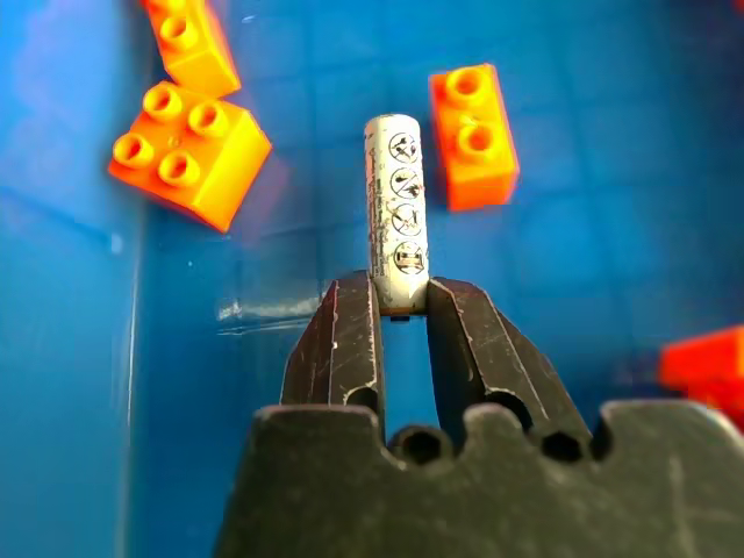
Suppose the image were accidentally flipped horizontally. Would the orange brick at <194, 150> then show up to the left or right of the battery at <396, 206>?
right
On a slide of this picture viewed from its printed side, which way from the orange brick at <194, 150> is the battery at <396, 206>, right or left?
right
